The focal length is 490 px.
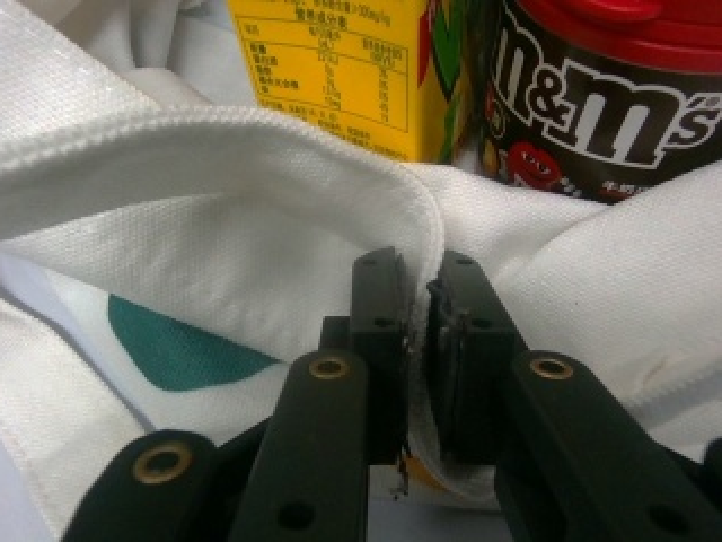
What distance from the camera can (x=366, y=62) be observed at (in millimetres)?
97

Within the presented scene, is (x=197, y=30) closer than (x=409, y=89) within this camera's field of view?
No

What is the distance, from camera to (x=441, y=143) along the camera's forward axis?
0.120m

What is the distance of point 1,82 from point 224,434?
0.080 m

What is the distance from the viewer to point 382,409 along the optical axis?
7.3 cm

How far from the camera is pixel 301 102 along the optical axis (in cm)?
11.4

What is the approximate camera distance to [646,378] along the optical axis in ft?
0.300

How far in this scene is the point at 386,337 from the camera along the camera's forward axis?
0.070 m

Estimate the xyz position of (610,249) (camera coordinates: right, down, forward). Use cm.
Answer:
(4.8, -0.4, 9.4)

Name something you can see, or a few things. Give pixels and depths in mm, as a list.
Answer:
- jar [630,91]: 90 mm

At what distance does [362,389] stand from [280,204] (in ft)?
0.143

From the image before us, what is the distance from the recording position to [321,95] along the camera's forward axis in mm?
109

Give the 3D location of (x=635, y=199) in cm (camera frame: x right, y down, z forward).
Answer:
(5.9, -1.5, 10.5)

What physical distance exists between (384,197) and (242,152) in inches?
1.02

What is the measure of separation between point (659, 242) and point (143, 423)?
0.111 meters

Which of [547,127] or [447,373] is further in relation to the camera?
[547,127]

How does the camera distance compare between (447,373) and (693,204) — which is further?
(693,204)

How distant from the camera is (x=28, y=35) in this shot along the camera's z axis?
0.287 ft
